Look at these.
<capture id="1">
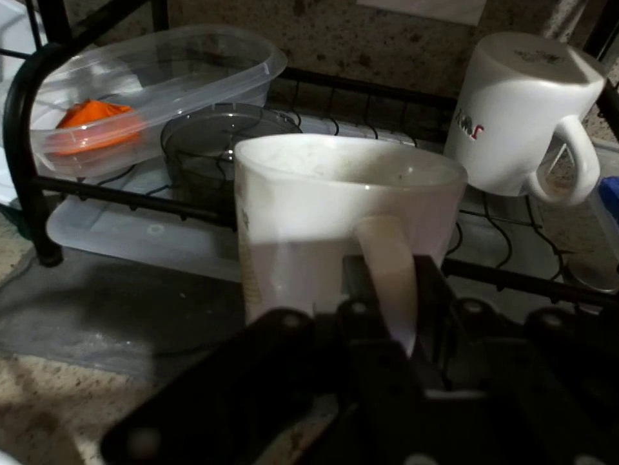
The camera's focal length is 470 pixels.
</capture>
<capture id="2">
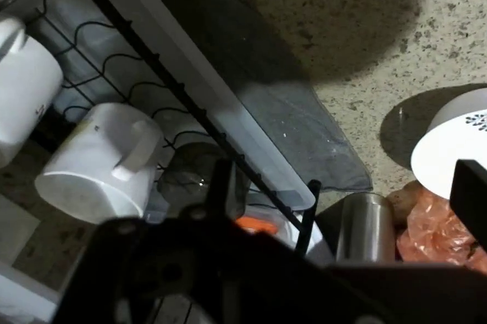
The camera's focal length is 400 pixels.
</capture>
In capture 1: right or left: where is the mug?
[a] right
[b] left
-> [a] right
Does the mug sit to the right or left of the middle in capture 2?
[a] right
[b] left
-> [b] left
